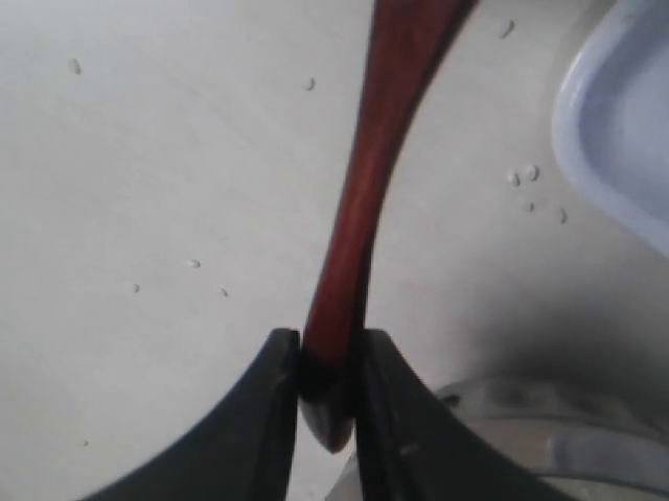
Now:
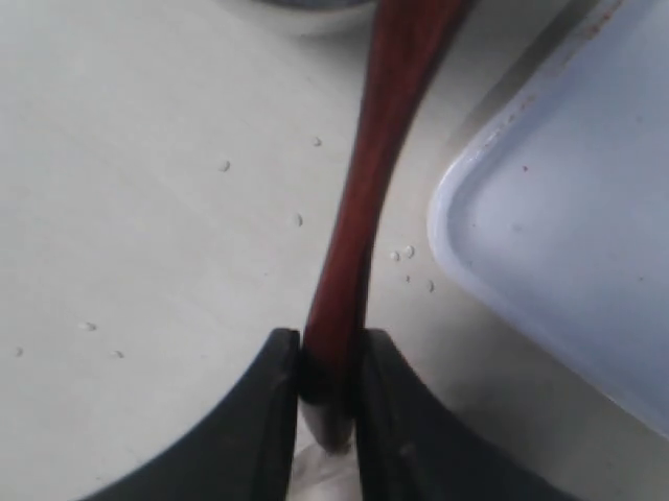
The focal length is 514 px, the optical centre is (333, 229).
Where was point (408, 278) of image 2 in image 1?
[531, 206]
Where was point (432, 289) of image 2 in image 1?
[564, 219]
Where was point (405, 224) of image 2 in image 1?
[524, 138]
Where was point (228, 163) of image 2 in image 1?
[313, 81]
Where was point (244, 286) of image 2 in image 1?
hidden
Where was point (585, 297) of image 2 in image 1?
out of view
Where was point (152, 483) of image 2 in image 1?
on the gripper
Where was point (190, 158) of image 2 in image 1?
[272, 78]
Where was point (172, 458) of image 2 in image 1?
on the gripper
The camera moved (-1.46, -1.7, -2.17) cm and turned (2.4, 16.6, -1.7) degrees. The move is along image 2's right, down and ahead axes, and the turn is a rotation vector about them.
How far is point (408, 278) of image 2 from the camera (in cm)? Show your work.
In image 1: (531, 206)
Lens distortion: small
With the camera's turn undone = (531, 206) rotated by (-2.4, -16.6, 1.7) degrees = (373, 232)
Parallax in y = 232 − 278 = -46 px
Pixels from centre = 232 − 229 = 3 px
Depth = (focal length × move down − pixels from centre × move ahead) ÷ parallax = (514 × (-1.7) − 3 × (-2.17)) ÷ (-46) = (-873.8 − (-6.51)) ÷ (-46) = -867.29 ÷ (-46) = 18.9 cm
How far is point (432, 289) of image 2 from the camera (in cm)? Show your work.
In image 1: (564, 219)
Lens distortion: small
With the camera's turn undone = (564, 219) rotated by (-2.4, -16.6, 1.7) degrees = (401, 245)
Parallax in y = 245 − 289 = -44 px
Pixels from centre = 245 − 229 = 16 px
Depth = (focal length × move down − pixels from centre × move ahead) ÷ parallax = (514 × (-1.7) − 16 × (-2.17)) ÷ (-44) = (-873.8 − (-34.72)) ÷ (-44) = -839.08 ÷ (-44) = 19.1 cm
